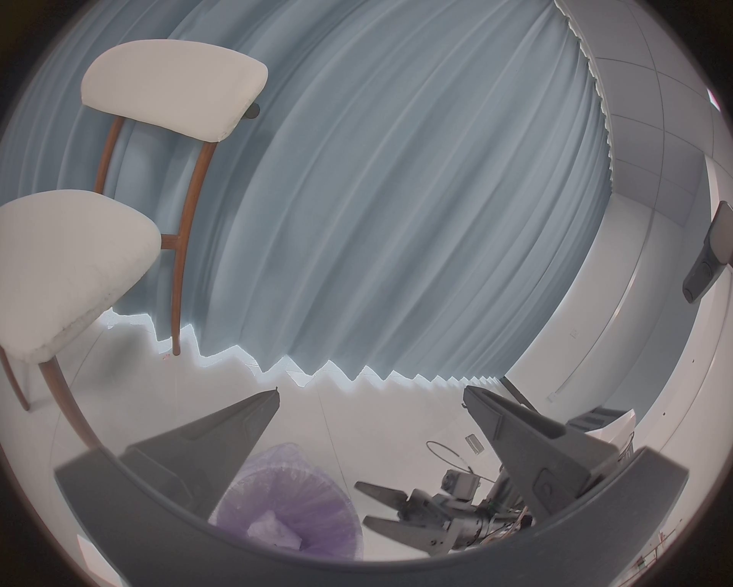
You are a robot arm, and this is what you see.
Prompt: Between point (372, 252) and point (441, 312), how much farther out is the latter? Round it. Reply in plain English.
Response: Point (441, 312) is farther from the camera than point (372, 252) by 10 inches.

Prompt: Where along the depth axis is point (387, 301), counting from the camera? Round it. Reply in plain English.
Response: The z-distance from the camera to point (387, 301) is 29 inches.

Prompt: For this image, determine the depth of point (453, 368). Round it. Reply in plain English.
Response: In this image, the depth of point (453, 368) is roughly 48 inches.

